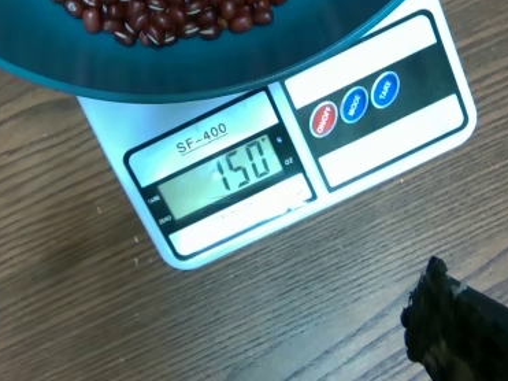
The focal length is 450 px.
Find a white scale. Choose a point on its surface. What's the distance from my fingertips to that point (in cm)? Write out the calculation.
Where the fingertips would meet: at (203, 293), depth ≈ 9.5 cm
White scale: at (232, 163), depth ≈ 19.4 cm
Forward = object depth − fingertip depth = 19.4 − 9.5 = 9.9 cm
Right of the fingertips ≈ 1.1 cm
Down from the fingertips ≈ -2.1 cm
Straight-line distance = √(forward² + right² + down²) = √(9.9² + 1.1² + (-2.1)²) = 10.2 cm
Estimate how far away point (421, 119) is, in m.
0.193
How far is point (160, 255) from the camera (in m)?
0.202
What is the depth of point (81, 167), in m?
0.212
